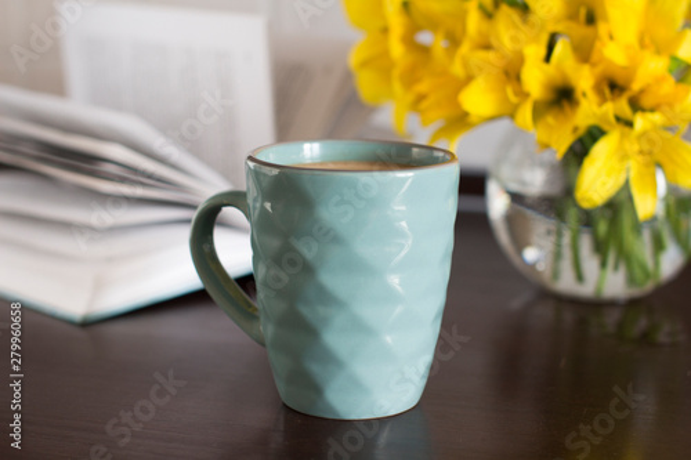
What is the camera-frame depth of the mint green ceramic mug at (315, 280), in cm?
40.6
